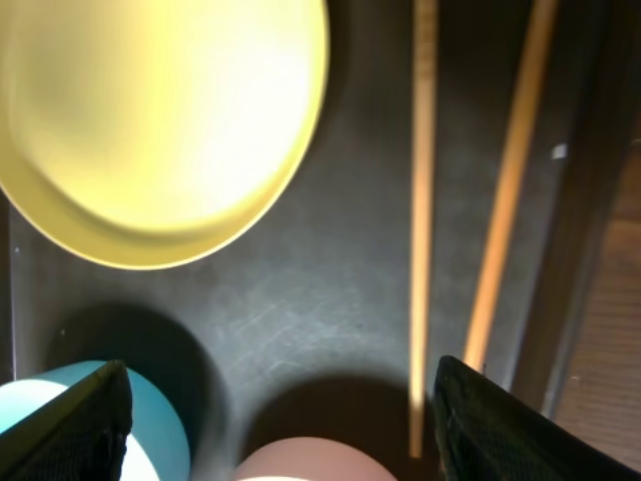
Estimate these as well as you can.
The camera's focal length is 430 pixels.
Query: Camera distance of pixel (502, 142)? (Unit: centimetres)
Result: ~17.9 centimetres
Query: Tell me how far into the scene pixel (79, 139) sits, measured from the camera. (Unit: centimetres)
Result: ~21.1 centimetres
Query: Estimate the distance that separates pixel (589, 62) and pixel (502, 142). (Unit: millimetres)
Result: ~40 millimetres
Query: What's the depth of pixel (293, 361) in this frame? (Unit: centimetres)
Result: ~21.6 centimetres
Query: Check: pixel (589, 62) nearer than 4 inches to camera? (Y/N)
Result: N
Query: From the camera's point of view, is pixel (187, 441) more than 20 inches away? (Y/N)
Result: N
